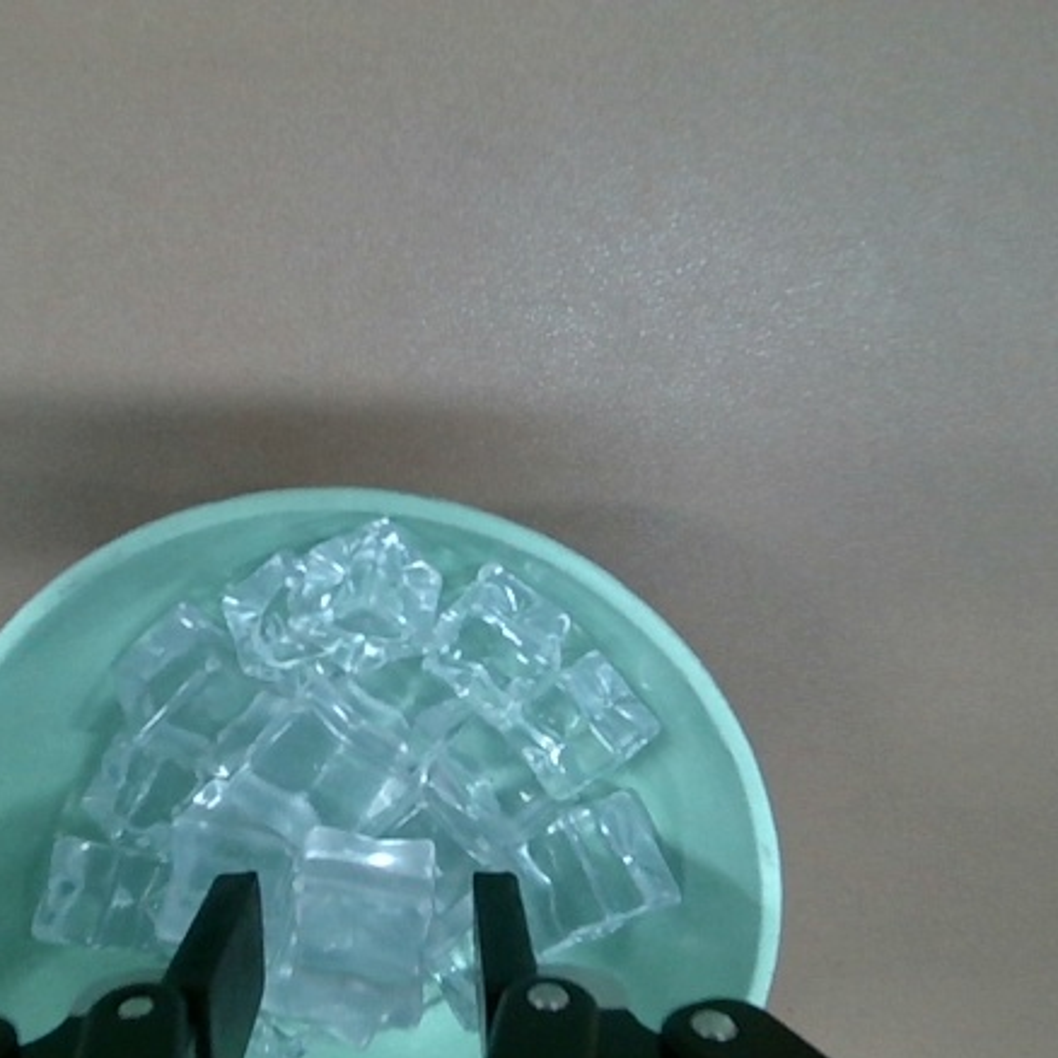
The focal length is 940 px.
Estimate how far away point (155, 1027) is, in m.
0.111
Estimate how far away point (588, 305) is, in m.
0.174
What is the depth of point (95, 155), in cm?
17.2
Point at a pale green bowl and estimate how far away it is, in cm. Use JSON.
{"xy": [25, 725], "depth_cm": 15.4}
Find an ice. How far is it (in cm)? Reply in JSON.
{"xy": [100, 899], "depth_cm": 16.9}
